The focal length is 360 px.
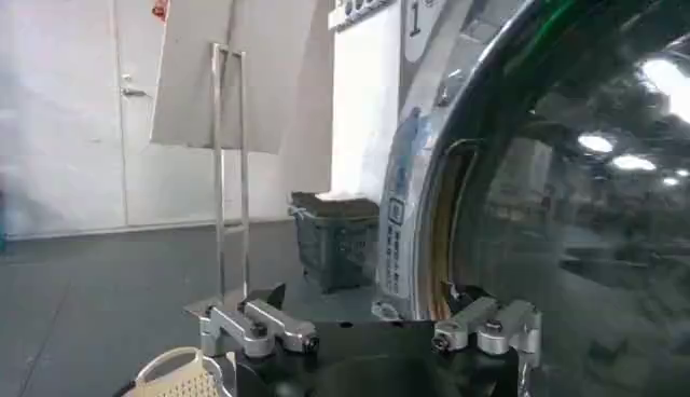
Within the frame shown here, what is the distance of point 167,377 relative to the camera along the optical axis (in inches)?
25.60

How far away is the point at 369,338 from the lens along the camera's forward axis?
0.475 ft

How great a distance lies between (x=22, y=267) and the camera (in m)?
1.993

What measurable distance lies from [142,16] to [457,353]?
357.7 centimetres

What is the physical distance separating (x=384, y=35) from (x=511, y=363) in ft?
5.878

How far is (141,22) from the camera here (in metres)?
2.856

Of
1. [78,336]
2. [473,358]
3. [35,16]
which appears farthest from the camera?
[35,16]

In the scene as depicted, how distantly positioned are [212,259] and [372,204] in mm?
1113

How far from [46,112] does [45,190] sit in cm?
57.5

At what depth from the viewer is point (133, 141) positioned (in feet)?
9.580

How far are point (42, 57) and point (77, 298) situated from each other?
206.7 cm

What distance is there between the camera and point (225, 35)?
1365 mm

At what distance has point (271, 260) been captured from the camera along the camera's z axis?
213.3 centimetres

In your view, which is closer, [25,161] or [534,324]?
[534,324]

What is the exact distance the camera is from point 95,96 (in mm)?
2753

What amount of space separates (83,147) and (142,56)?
863 millimetres

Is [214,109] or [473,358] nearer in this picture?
[473,358]

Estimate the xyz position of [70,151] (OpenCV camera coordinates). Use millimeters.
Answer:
(-2140, -414, 2711)

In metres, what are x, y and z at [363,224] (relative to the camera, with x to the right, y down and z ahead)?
(0.064, 0.084, 1.565)

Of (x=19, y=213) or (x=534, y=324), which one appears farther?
(x=19, y=213)

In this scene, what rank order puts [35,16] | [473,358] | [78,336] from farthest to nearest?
[35,16] → [78,336] → [473,358]

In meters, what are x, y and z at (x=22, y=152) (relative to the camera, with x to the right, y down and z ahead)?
(-2.379, -0.384, 2.570)

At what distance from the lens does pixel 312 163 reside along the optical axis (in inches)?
140.02
